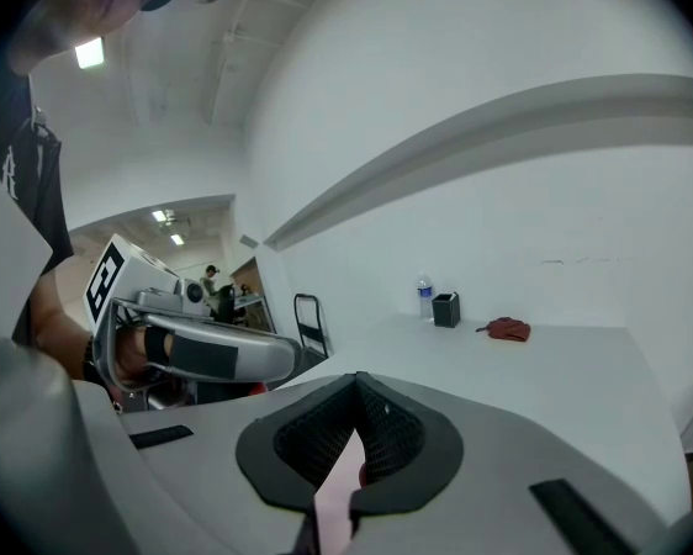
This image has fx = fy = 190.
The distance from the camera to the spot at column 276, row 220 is 147 cm.
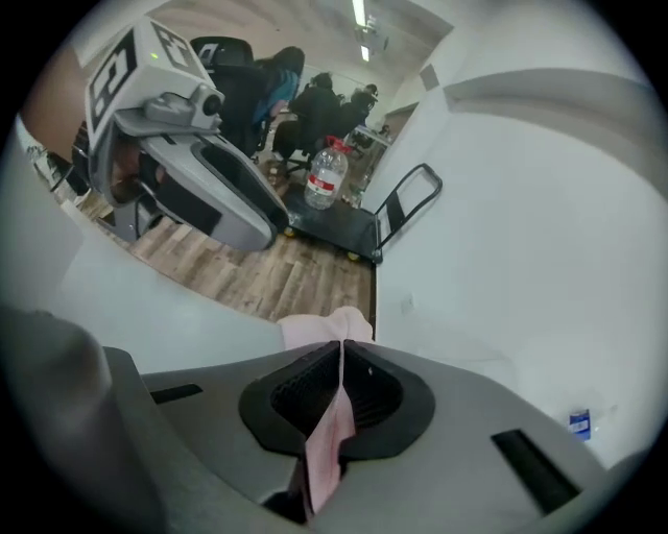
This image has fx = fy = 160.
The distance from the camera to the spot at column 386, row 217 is 126 cm.
